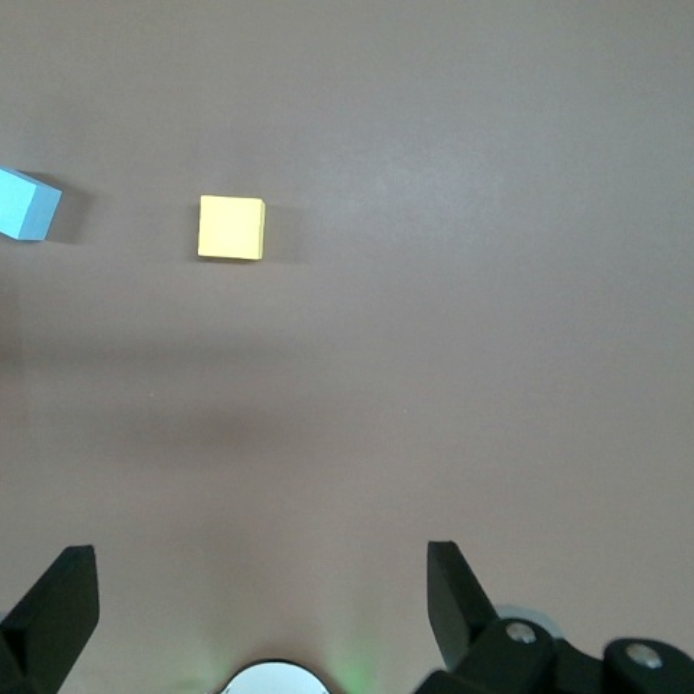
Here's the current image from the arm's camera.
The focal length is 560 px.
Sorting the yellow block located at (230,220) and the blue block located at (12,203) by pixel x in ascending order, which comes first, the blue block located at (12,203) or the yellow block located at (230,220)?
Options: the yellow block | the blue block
the blue block
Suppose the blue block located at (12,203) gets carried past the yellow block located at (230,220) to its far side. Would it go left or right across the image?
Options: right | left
right
